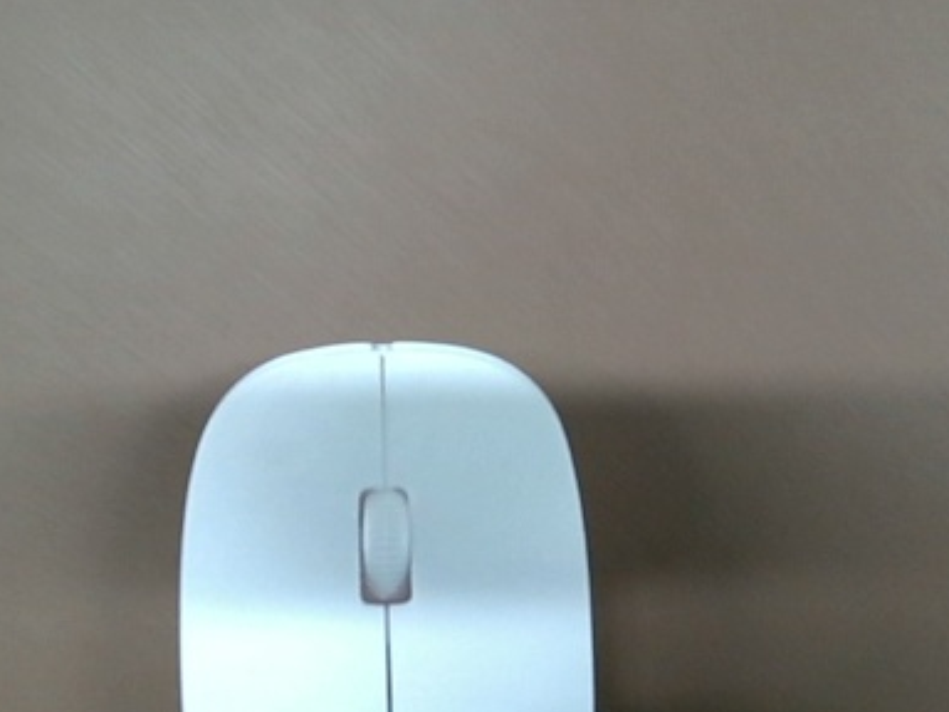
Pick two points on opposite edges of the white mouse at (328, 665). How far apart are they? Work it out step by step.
Actual size ≈ 5.6 cm
Opposite edges: (184, 665), (591, 665)
Size in the image = 591 - 184 = 407 px
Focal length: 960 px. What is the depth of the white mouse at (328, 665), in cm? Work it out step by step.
Depth = focal length * actual size / size in the image = 960 * 5.6 / 407 = 13.2 cm
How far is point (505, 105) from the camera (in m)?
0.151
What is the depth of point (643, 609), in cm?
15.9
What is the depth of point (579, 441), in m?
0.157
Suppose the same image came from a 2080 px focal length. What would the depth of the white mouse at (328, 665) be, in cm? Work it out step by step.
Depth = focal length * actual size / size in the image = 2080 * 5.6 / 407 = 28.6 cm
